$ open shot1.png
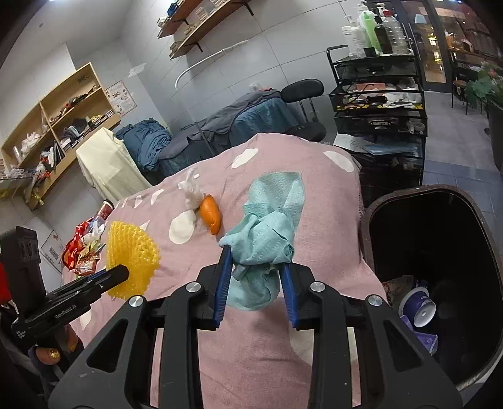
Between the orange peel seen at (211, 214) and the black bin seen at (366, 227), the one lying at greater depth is the orange peel.
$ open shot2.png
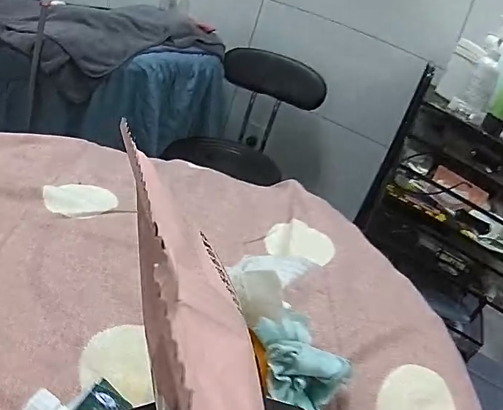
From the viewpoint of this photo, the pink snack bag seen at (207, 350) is 78 mm away.
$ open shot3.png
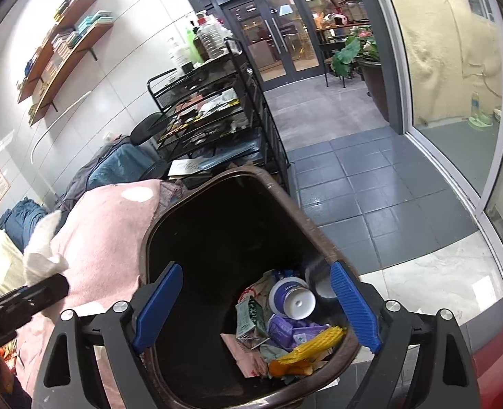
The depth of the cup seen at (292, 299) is 361 mm.
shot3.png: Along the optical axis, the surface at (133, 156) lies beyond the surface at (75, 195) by 344 mm.
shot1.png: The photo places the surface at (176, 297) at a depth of 68 mm.
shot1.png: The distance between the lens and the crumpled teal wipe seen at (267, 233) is 106 mm.
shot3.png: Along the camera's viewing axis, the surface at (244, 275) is 449 mm out.
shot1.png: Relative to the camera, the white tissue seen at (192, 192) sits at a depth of 325 mm.
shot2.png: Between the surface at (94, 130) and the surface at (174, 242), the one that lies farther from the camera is the surface at (94, 130).
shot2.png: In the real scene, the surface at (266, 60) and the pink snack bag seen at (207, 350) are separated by 1277 mm, point to point.
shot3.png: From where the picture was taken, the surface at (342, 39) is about 2576 mm away.
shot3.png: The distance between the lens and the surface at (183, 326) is 252 mm.
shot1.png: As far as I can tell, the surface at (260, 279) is 111 mm from the camera.
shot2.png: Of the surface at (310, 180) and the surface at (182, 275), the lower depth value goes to the surface at (182, 275).
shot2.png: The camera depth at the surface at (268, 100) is 1351 mm.
